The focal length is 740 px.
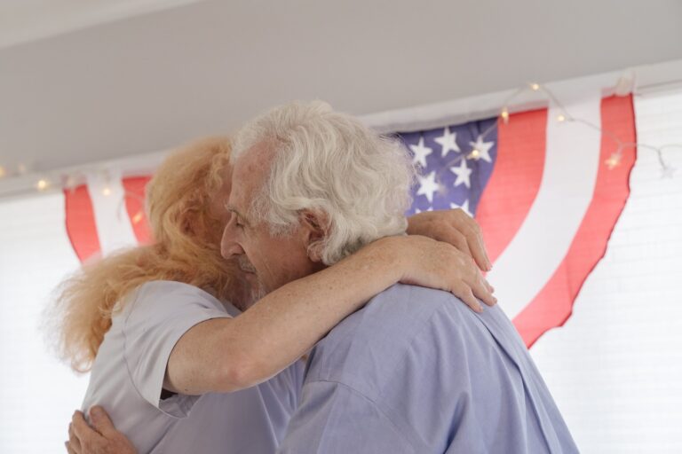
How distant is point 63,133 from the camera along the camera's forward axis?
3.03m

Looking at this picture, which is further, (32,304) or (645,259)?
(32,304)

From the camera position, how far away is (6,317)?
120 inches

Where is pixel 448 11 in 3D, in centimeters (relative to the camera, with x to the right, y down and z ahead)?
(37, -73, 251)

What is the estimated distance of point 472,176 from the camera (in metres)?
2.37

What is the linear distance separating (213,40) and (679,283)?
6.10 feet

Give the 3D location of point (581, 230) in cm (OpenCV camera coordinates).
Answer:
(73, 1, 224)

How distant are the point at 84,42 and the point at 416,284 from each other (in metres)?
2.45

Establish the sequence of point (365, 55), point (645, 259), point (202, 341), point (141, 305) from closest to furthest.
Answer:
point (202, 341) < point (141, 305) < point (645, 259) < point (365, 55)

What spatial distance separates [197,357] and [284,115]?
406 millimetres

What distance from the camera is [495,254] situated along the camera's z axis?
2.32 metres

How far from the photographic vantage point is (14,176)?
302 cm

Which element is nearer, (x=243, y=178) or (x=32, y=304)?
(x=243, y=178)

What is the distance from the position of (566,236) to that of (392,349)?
143 cm

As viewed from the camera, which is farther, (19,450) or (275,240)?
(19,450)

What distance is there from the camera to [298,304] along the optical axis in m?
1.04

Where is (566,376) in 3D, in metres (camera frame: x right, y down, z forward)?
(0.69, 0.46, 2.25)

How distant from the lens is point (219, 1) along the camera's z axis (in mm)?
2855

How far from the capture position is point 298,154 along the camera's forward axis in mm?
1127

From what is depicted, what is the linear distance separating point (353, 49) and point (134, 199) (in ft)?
3.31

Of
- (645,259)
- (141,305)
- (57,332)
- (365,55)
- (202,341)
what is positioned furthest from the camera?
(365,55)

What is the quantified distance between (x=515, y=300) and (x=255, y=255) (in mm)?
1286

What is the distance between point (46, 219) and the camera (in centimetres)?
302
